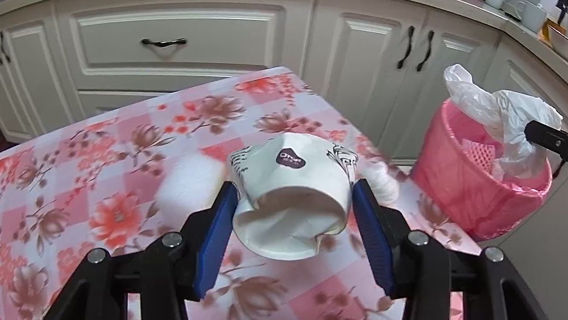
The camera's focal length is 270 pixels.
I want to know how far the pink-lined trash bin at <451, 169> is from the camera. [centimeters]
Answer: 31.6 cm, roughly.
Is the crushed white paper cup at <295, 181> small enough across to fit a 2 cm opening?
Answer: no
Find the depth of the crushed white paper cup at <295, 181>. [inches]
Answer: I'd estimate 4.0 in.
